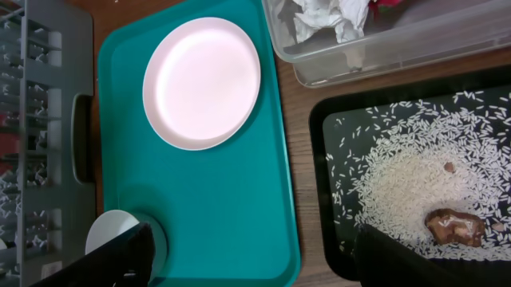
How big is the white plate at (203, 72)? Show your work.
True span ≈ 18.4 cm
Opposite edges: (201, 18), (201, 149)
Span in pixels = 149 - 18 = 131 px
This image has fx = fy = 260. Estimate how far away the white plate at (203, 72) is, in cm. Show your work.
Depth = focal length × true span / span in pixels = 260 × 18.4 / 131 = 36.5 cm
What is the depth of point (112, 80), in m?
0.44
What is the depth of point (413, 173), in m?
0.27
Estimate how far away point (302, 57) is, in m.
0.23
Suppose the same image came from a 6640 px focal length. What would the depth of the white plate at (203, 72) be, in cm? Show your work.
Depth = focal length × true span / span in pixels = 6640 × 18.4 / 131 = 932.6 cm
